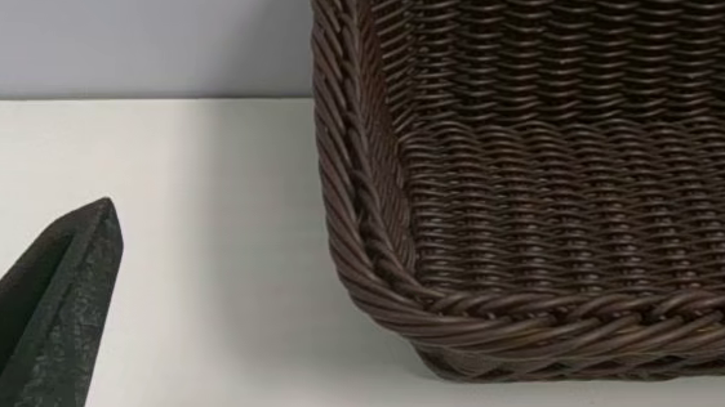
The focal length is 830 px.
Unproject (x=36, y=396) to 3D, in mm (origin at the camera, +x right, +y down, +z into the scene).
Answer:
(-34, 20, 85)

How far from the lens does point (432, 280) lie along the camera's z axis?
335mm

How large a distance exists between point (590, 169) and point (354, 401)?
0.153 meters

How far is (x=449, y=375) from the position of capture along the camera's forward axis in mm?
314

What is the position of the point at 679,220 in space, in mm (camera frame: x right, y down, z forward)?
(137, 8, 360)

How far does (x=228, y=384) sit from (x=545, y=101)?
19.5 cm

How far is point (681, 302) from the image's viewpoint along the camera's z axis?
227mm

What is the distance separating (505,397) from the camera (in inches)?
12.45

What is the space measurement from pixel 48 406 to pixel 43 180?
31.6cm

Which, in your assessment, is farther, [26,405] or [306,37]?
[306,37]

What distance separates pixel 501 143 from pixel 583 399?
0.412ft

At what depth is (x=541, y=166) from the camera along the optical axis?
378mm

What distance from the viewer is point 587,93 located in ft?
1.280

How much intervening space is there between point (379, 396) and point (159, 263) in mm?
112

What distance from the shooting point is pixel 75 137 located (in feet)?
1.310

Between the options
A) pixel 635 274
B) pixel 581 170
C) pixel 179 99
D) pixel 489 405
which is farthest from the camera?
pixel 179 99

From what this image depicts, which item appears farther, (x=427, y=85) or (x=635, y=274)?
(x=427, y=85)

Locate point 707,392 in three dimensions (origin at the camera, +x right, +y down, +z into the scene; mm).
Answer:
(135, 74, 319)

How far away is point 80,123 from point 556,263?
234 millimetres

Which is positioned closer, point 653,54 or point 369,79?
point 369,79

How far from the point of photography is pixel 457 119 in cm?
39.4

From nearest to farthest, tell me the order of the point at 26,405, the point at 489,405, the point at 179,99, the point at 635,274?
the point at 26,405
the point at 489,405
the point at 635,274
the point at 179,99

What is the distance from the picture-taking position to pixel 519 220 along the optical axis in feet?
1.170
